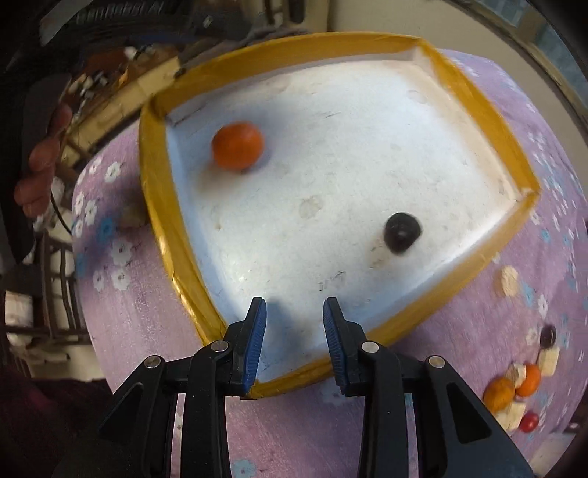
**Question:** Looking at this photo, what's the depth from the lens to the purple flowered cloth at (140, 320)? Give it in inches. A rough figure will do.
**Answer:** 5 in.

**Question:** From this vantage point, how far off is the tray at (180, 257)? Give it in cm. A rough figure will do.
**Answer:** Maybe 12 cm.

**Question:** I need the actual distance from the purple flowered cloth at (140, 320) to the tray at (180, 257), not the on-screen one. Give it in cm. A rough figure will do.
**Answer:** The distance is about 7 cm.

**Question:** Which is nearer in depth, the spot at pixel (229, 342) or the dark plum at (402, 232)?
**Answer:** the spot at pixel (229, 342)

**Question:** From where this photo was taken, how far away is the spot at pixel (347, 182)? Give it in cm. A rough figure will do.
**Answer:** About 15 cm.

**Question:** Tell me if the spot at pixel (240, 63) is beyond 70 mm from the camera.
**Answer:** Yes

